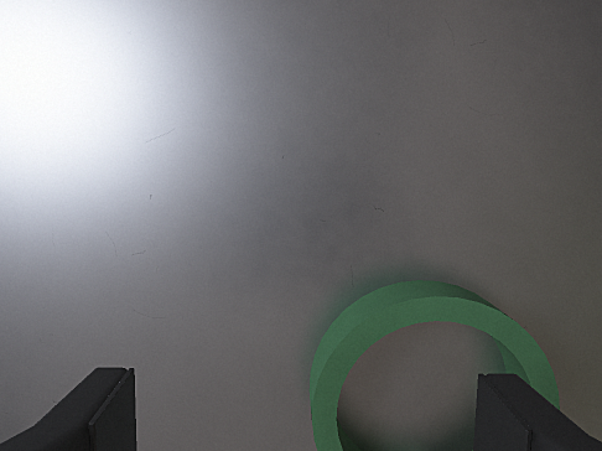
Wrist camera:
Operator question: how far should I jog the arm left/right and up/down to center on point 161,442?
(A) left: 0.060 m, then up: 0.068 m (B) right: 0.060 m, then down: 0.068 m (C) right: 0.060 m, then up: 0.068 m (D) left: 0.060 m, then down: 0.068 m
(D)

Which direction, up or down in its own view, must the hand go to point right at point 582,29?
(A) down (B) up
(B)

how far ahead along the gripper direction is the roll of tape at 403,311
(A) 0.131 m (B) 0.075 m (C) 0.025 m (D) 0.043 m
(B)

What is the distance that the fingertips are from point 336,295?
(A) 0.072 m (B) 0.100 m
(B)

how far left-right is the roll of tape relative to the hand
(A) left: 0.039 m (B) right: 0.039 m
(B)

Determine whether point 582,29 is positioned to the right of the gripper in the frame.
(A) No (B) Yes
(B)

